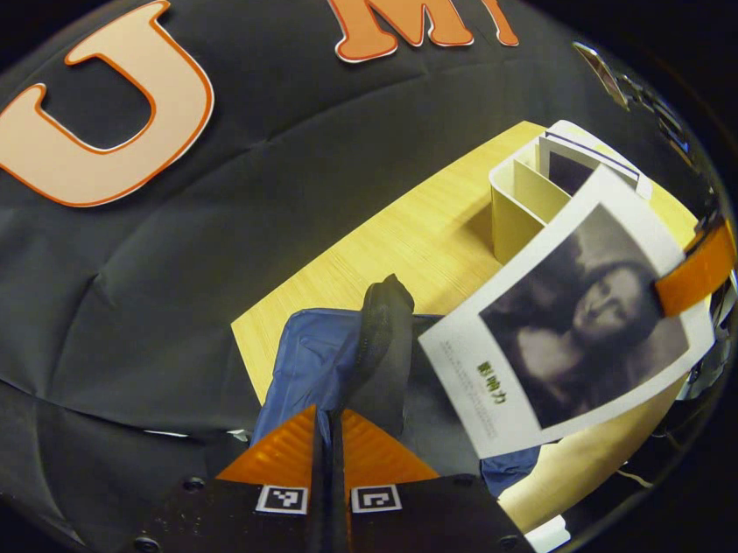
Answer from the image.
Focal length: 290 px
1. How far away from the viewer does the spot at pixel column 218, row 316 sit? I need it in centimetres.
56 centimetres
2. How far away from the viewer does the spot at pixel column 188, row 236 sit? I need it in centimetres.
38 centimetres
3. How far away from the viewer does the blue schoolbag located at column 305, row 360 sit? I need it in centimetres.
37 centimetres
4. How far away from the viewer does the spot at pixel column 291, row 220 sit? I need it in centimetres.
50 centimetres
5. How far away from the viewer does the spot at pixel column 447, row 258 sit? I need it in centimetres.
53 centimetres
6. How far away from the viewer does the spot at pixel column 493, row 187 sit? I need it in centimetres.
36 centimetres
